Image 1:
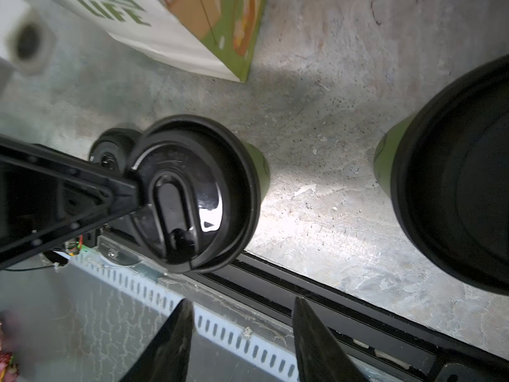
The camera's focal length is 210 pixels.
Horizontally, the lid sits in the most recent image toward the right.
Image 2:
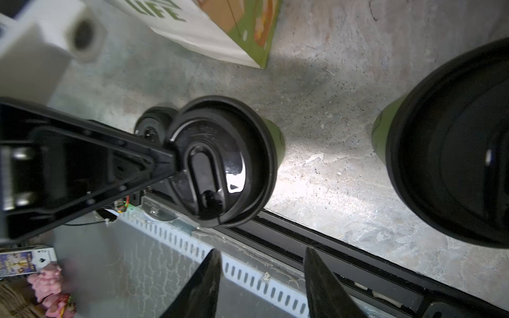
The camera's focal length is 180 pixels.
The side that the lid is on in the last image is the right.
